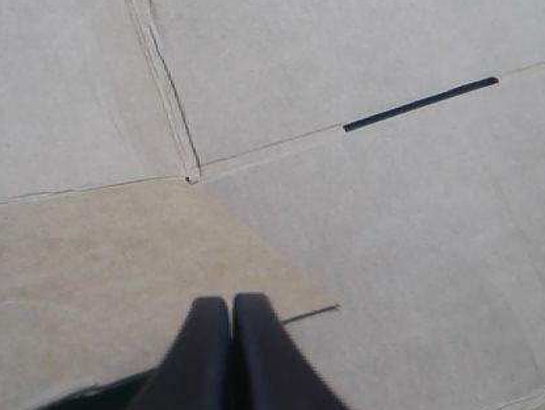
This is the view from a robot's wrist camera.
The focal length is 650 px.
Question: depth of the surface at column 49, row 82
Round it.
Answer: 9 in

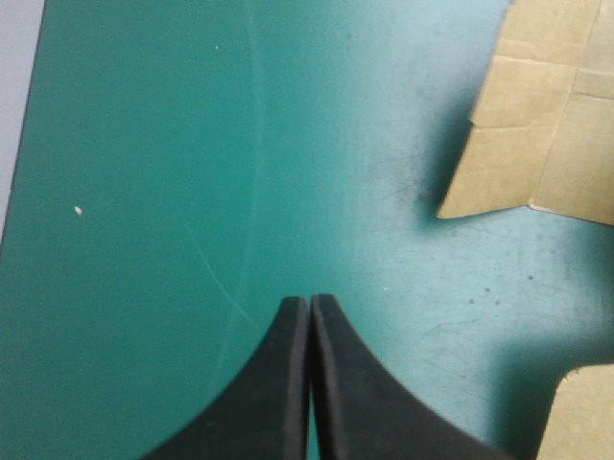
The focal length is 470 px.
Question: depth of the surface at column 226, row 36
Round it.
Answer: 15 in

